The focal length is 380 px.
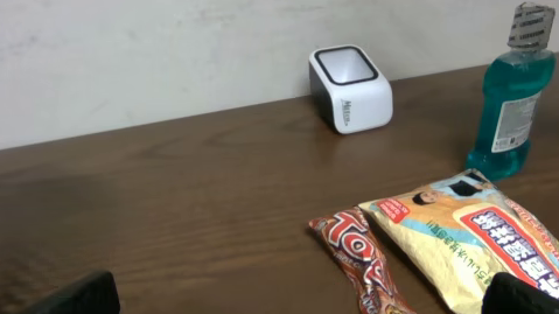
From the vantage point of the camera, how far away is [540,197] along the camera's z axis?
36.9cm

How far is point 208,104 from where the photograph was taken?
62.1 centimetres

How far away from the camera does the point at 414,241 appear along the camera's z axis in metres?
0.30

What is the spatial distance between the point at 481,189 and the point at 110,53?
50.8 cm

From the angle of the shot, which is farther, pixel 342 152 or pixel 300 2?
pixel 300 2

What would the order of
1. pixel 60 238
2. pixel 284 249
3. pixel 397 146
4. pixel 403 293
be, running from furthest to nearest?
pixel 397 146, pixel 60 238, pixel 284 249, pixel 403 293

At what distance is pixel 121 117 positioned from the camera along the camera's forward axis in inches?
23.53

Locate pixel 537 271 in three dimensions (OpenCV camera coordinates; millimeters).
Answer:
(176, 78, 248)

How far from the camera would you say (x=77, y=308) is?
0.08m

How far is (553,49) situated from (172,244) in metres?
0.81

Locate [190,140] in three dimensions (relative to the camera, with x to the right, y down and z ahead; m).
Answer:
(-0.126, -0.023, 0.547)

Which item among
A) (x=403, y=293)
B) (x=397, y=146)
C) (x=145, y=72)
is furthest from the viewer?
(x=145, y=72)

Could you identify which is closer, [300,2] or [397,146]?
[397,146]

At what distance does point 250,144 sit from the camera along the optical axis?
524mm

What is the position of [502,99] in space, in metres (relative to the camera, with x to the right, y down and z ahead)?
(0.214, -0.055, 0.353)

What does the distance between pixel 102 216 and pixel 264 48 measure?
0.34 metres

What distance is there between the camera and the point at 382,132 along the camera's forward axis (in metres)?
0.52

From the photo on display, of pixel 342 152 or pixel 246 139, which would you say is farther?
pixel 246 139

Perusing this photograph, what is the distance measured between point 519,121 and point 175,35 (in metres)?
0.46

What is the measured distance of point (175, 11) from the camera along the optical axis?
545 millimetres

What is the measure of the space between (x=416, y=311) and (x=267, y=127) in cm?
35.0

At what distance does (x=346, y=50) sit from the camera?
55.4 centimetres

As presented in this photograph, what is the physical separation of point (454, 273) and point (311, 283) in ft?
0.36
